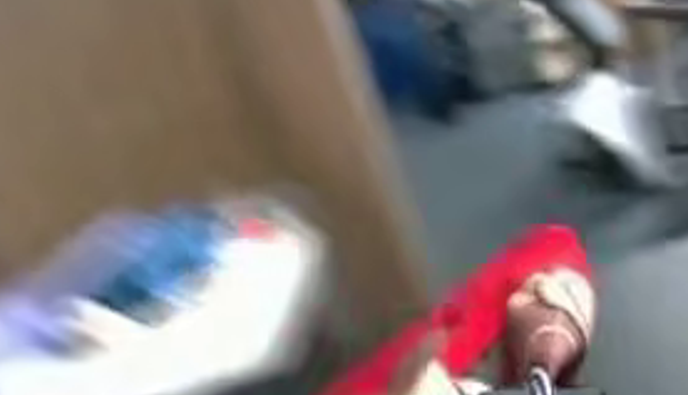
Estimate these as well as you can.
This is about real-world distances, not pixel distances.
How far would I have to move to get from the point at <180, 68> to the point at <26, 349> in a straight line?
0.67 m

How far is the point at <433, 187> from where the picture was taken?
4.51 m

How far is it from the point at <510, 125> over to the point at <433, 187>?
1.08 m

The point at <103, 162> is how far from the camera?
1.48 m

Is the point at <26, 349> more in the foreground than the point at <180, 68>?
yes

